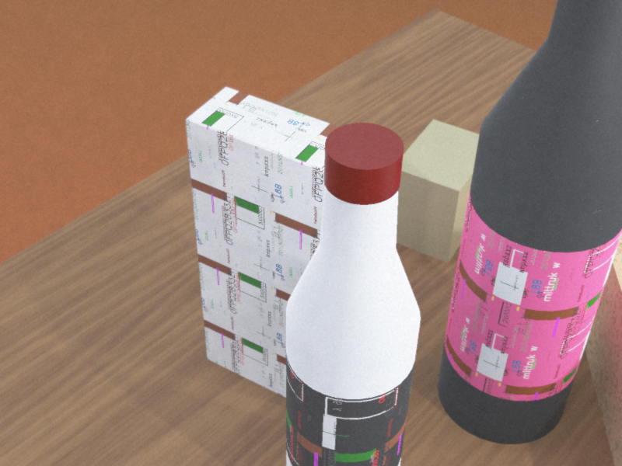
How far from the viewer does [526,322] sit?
18.07 inches

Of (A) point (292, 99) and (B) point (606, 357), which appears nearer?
(B) point (606, 357)

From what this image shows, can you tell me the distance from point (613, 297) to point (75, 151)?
183.9 cm

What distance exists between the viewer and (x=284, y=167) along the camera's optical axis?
0.43 metres

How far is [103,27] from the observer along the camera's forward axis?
8.659ft

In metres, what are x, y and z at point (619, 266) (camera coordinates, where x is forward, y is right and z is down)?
(0.529, 0.177, 0.019)

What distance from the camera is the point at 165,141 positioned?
2.23 metres

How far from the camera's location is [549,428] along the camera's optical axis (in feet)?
1.73

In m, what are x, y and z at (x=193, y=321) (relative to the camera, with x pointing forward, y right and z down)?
(0.592, -0.075, 0.057)

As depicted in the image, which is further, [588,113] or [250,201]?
[250,201]

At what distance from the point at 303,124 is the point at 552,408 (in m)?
0.21

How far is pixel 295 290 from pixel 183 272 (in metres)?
0.24

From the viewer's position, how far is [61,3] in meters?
2.74

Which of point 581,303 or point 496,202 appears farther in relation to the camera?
point 581,303

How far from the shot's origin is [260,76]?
2459 millimetres

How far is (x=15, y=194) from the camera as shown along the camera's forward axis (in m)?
2.08

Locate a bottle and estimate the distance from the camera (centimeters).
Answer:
[352, 314], 38.0 centimeters

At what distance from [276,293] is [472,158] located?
19.8 cm
